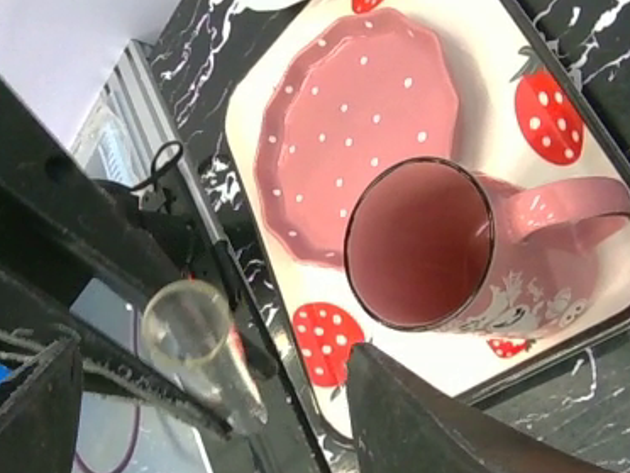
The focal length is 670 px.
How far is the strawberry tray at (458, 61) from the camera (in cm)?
49.1
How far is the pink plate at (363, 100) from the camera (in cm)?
52.4
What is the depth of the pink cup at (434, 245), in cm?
35.8
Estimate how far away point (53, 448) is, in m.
0.121
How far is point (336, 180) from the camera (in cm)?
51.7
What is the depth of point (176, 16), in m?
0.755
